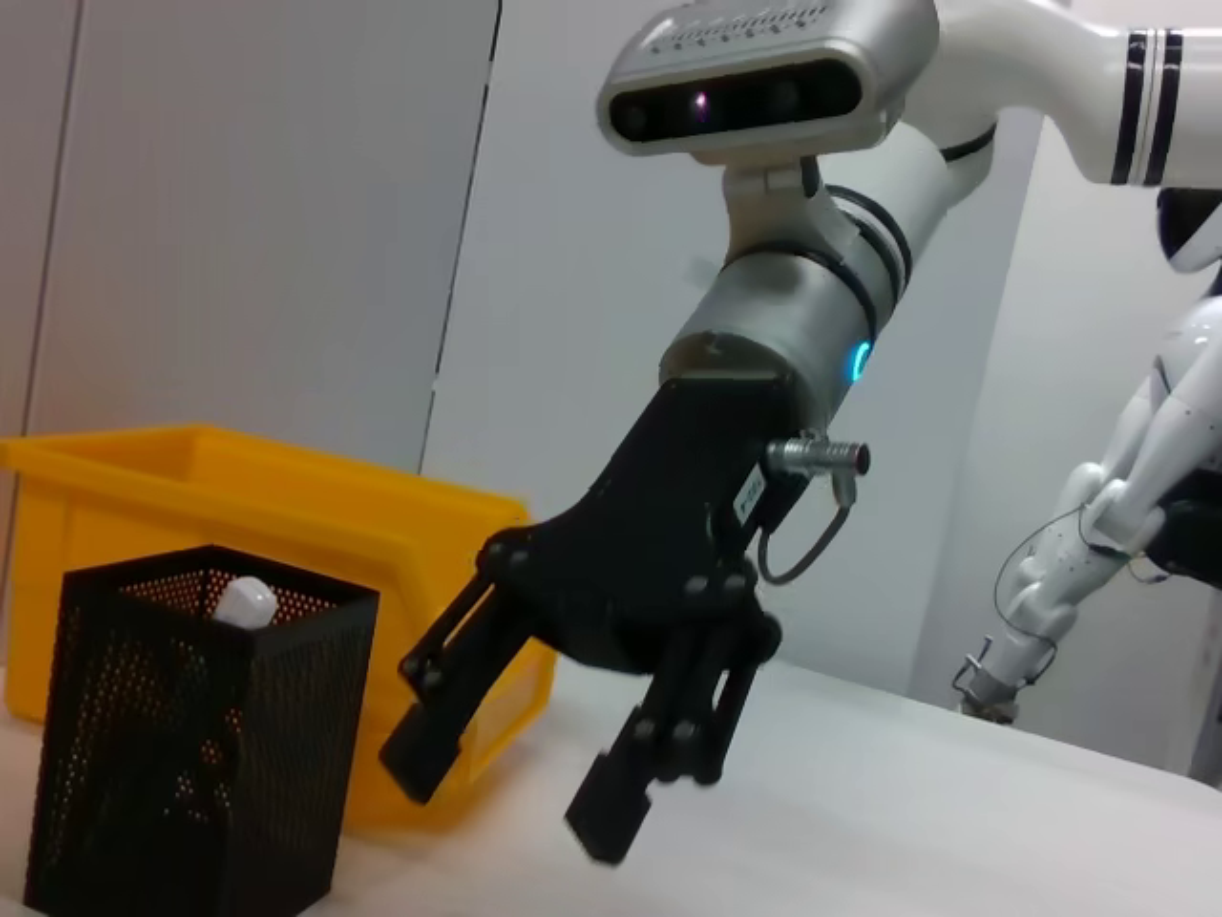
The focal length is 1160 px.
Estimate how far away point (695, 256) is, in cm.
86.4
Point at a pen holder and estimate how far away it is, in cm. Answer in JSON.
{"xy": [201, 736], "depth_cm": 34.3}
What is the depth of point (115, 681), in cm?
35.1
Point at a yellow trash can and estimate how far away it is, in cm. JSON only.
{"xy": [104, 497], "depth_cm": 46.8}
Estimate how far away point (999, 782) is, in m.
0.67
